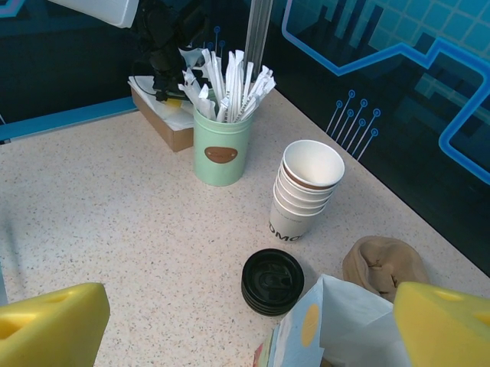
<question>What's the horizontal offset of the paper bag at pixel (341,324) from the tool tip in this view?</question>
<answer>79 millimetres to the right</answer>
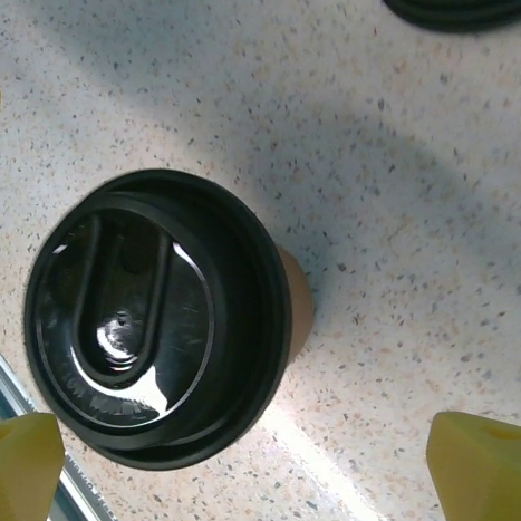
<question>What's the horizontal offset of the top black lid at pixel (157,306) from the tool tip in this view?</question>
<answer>22 millimetres to the left</answer>
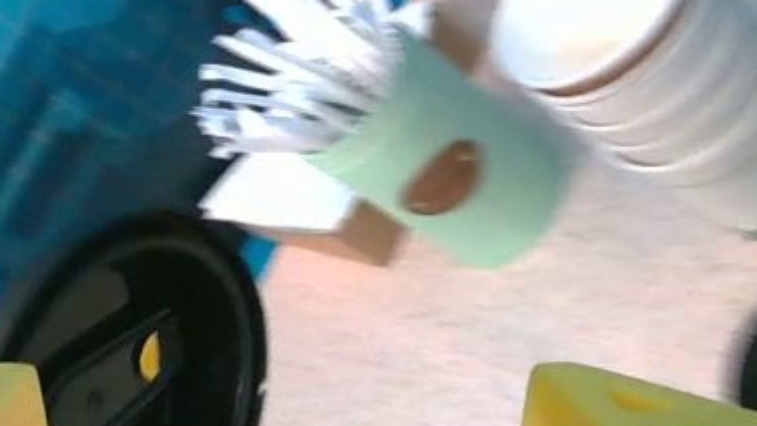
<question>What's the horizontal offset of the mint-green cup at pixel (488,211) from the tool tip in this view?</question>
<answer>134 millimetres to the right</answer>
